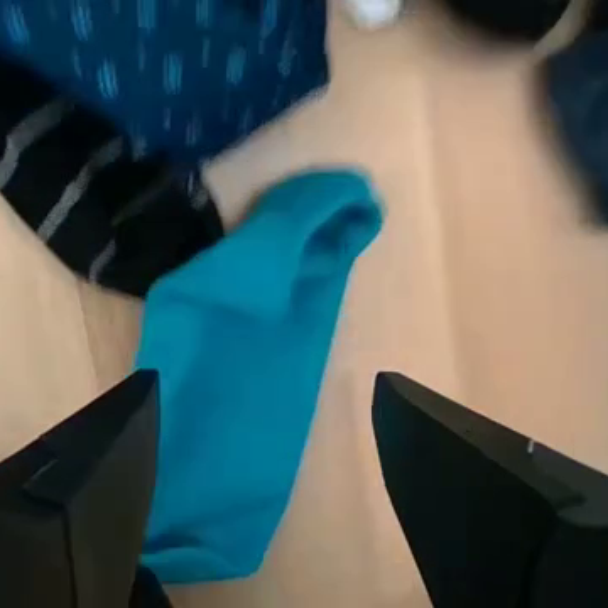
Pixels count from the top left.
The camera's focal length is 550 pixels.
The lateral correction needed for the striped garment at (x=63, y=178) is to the left.
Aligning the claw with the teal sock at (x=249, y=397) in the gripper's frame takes 3mm left and 42mm down.
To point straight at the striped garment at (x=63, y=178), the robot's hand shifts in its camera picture up.
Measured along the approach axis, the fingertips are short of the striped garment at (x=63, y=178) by 83mm.
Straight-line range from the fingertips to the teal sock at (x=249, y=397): 84mm.
